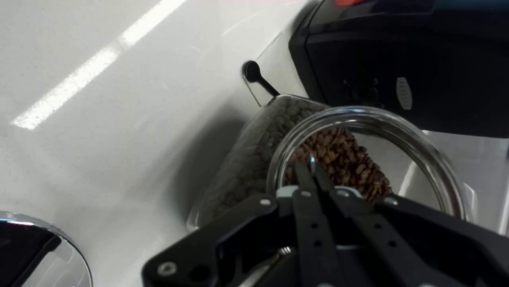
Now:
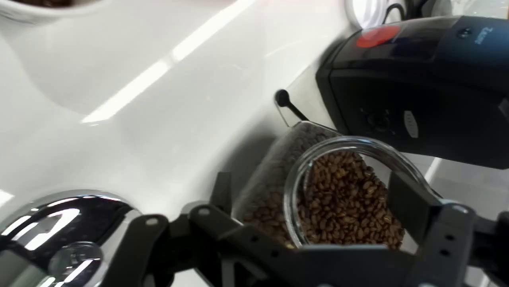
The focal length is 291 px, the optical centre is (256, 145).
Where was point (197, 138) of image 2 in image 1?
[143, 125]
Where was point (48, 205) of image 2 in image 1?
out of view
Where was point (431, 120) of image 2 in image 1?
[428, 86]
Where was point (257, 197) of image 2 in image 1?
[229, 197]
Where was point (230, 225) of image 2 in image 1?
on the gripper
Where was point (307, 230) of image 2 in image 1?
hidden
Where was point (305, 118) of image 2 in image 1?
[280, 95]
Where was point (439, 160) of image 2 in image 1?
[425, 136]
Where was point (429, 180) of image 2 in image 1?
hidden
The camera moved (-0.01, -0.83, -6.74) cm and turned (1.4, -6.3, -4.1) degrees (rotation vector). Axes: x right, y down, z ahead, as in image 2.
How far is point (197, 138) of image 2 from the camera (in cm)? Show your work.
In image 1: (143, 125)
Lens distortion: small
Corrected for the turn = (143, 125) rotated by (-1.4, 6.3, 4.1) degrees = (180, 126)
Shift in x = 180 − 197 = -17 px
Pixels from centre = 180 − 256 = -76 px
Depth = (focal length × move right − pixels from centre × move ahead) / shift = (291 × (-0.01) − (-76) × (-6.74)) / (-17) = (-2.91 − 512.24) / (-17) = -515.15 / (-17) = 30.3 cm
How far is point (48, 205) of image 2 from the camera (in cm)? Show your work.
In image 1: out of view, so can't triangulate
Depth ≈ 22.6 cm
